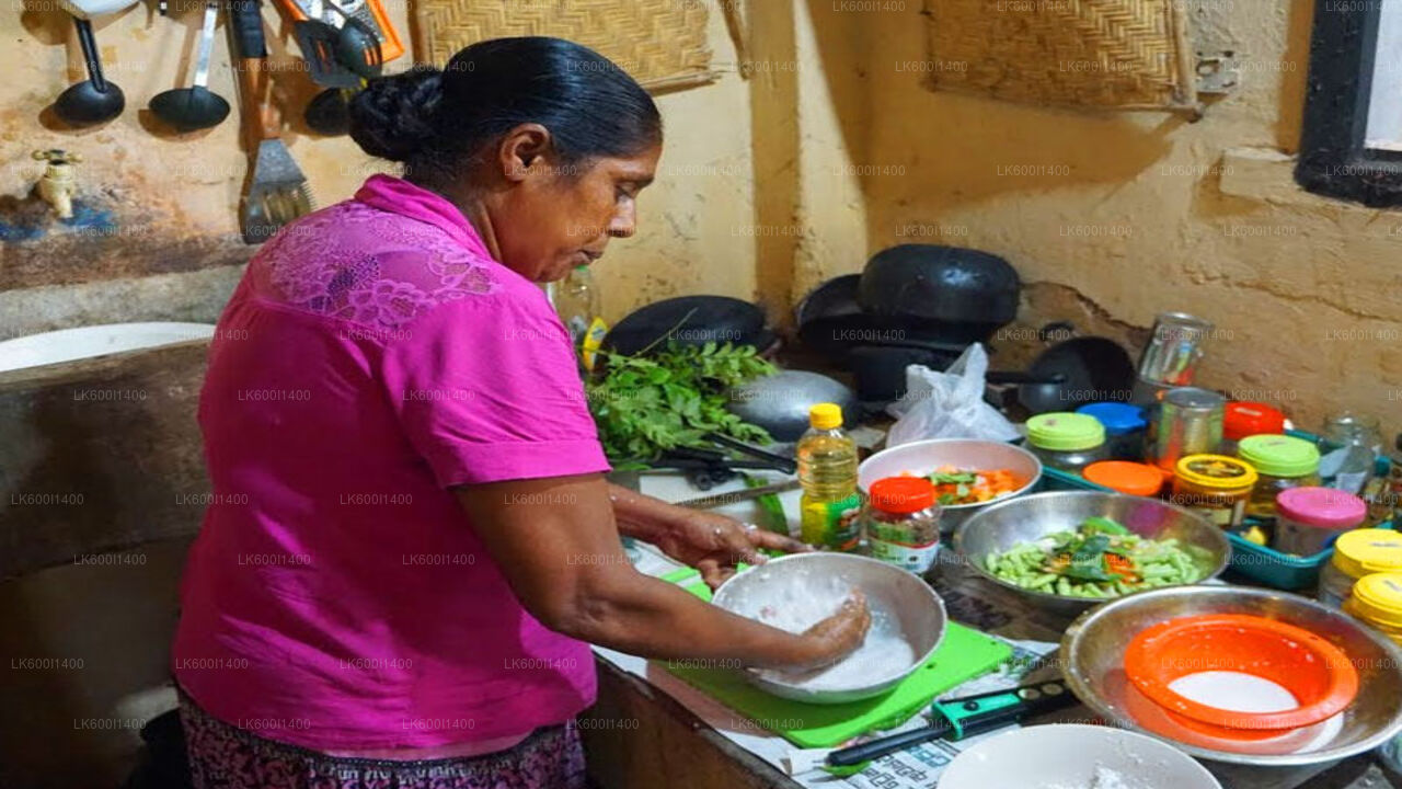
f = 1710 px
### Please tell me how long the black cooking pot at (940, 293) is.
Approximately 0.21 m.

### For this image, determine the depth of the bowl of white liquid at (822, 598).
The depth is 1.78 m.

### What is the true length of the stainless steel bowl at (1067, 518), not its size in pixels?
Roughly 0.29 m at its longest.

### Work out how long the bowl of white liquid at (822, 598) is.
around 0.23 m

### Give the true size of the metal bowl with chopped vegetable at (1088, 548) along its longest axis.
Roughly 0.29 m at its longest.

### distance the stainless steel bowl at (1067, 518) and the black cooking pot at (940, 293)
0.45 m

